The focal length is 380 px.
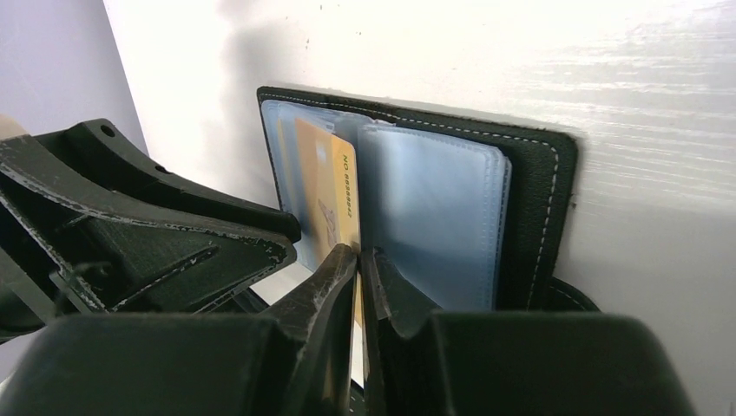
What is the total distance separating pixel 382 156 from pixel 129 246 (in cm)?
11.6

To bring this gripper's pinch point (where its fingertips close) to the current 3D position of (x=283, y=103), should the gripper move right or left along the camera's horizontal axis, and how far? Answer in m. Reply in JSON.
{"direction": "left", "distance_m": 0.038}

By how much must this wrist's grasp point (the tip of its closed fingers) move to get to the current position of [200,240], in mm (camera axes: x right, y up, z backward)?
(-71, 3, -18)

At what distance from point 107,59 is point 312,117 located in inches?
20.17

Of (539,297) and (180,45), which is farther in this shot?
(180,45)

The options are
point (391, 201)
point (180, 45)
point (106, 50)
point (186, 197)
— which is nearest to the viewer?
point (391, 201)

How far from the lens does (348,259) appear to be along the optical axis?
0.124 meters

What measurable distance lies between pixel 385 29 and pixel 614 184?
0.287 feet

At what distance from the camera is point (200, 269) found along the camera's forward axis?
171 millimetres

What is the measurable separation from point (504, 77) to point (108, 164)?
187mm

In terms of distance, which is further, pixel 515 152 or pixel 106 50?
pixel 106 50

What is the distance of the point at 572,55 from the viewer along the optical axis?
89 mm

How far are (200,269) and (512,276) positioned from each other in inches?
5.24

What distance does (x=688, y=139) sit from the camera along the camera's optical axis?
0.077 m

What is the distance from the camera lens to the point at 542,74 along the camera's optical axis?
95mm

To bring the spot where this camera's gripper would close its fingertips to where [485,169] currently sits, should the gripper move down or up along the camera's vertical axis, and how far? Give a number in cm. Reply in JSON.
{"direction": "up", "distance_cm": 2.9}

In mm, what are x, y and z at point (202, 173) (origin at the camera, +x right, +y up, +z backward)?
(-154, 31, -353)

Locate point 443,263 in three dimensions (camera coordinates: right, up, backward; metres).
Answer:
(0.027, -0.020, -0.128)

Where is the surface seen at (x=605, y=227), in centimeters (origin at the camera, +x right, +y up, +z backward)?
(6.1, -0.5, -9.4)

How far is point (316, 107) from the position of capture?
0.556 feet

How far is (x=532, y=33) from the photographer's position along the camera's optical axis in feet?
0.309

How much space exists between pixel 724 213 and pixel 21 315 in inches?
9.98

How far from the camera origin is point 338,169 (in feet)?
0.483

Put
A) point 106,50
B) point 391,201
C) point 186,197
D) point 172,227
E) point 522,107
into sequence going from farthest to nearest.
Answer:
1. point 106,50
2. point 186,197
3. point 172,227
4. point 391,201
5. point 522,107

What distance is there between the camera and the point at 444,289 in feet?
0.434

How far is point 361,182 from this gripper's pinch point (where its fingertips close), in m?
0.028

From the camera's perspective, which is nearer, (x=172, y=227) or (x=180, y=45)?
(x=172, y=227)
